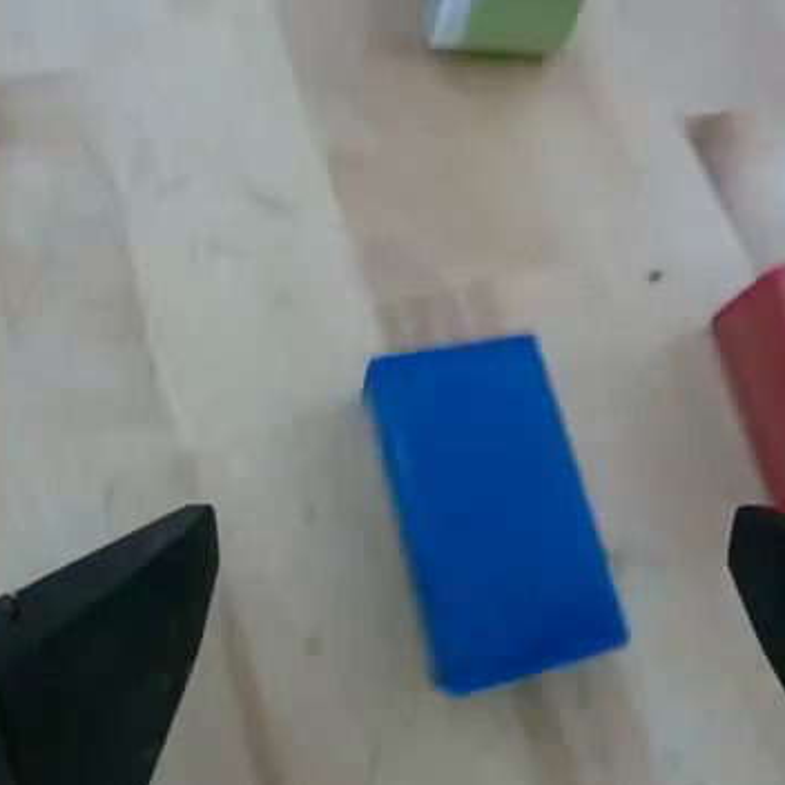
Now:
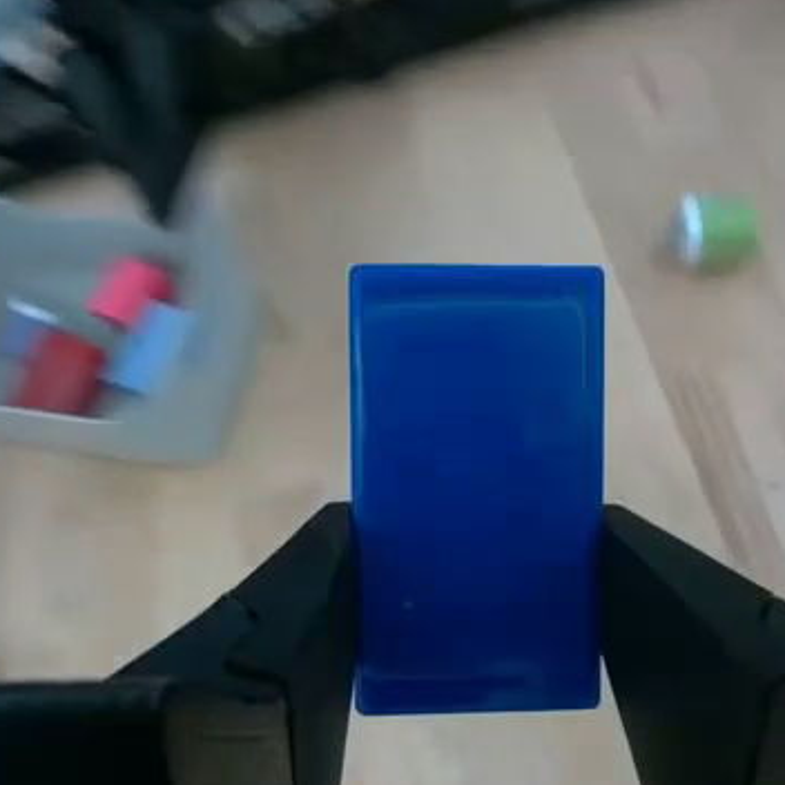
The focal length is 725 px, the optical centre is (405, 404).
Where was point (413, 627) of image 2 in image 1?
moved
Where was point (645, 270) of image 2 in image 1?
[353, 52]
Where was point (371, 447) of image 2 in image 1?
moved
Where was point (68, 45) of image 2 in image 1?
out of view
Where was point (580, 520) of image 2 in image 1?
on the gripper
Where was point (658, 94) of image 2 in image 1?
out of view
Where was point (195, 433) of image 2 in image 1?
out of view
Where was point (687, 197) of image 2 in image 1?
out of view
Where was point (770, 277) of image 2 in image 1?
[601, 93]
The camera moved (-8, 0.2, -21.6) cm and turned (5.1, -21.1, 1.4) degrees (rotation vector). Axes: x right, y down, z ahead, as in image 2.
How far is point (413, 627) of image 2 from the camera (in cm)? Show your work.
Same point in image 1: it moved, so can't triangulate
Depth ≈ 9.6 cm
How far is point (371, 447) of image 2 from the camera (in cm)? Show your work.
Same point in image 1: it moved, so can't triangulate
Depth ≈ 9.6 cm
